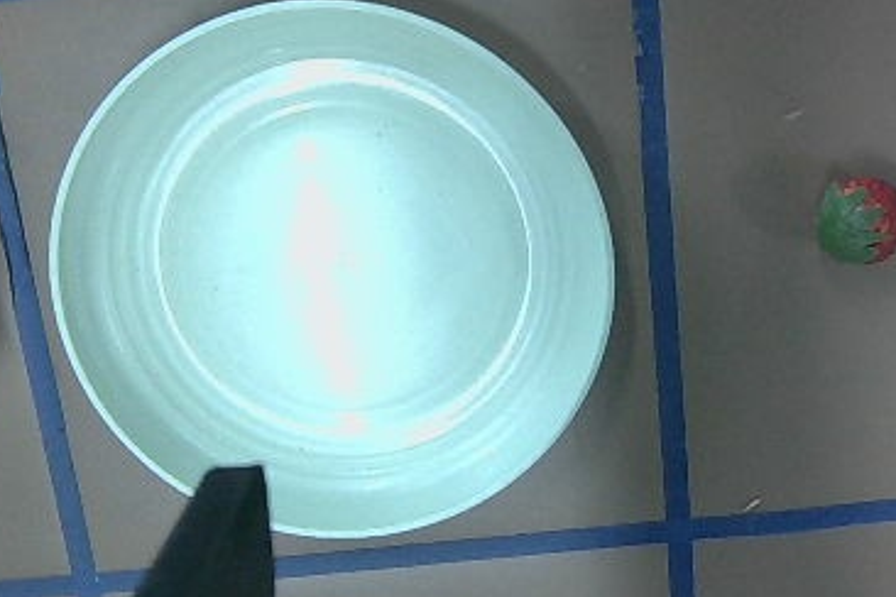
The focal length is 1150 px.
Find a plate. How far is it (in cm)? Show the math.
Pixel: (334, 255)
Edge pixels: (69, 159), (594, 371)
Size in the image = √((594 − 69)² + (371 − 159)²) = 566 px
Actual size ≈ 19.7 cm
Depth = focal length × actual size ÷ size in the image = 1150 × 19.7 ÷ 566 = 40.0 cm
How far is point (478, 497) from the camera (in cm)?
42.3
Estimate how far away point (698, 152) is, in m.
0.42
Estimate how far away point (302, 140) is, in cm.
40.8
